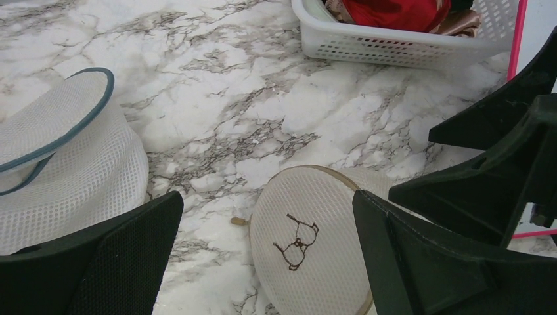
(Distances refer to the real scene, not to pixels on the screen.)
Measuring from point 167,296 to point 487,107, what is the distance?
36.3 centimetres

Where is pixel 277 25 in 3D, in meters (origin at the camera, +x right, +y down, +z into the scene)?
(-0.006, -0.218, 0.454)

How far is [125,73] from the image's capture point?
15.18 inches

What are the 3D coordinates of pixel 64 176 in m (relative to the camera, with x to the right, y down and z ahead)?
(-0.212, 0.015, 0.275)

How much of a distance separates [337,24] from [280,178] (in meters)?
0.194

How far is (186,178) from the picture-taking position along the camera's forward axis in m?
0.355

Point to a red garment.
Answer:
(394,10)

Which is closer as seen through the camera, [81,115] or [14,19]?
[81,115]

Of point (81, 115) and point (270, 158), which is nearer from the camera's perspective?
point (81, 115)

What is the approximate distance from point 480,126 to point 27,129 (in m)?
0.433

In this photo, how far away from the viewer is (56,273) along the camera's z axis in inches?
2.58

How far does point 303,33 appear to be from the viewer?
38.5 cm

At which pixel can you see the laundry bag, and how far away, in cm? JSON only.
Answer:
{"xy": [309, 256], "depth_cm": 27.5}

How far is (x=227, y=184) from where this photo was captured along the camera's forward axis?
0.361 meters

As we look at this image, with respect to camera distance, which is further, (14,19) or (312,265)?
(14,19)

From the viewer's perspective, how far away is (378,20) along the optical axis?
0.356 metres

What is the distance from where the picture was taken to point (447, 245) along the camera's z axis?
0.247 ft

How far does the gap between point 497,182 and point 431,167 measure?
0.912 feet

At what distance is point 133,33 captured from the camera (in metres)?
0.407
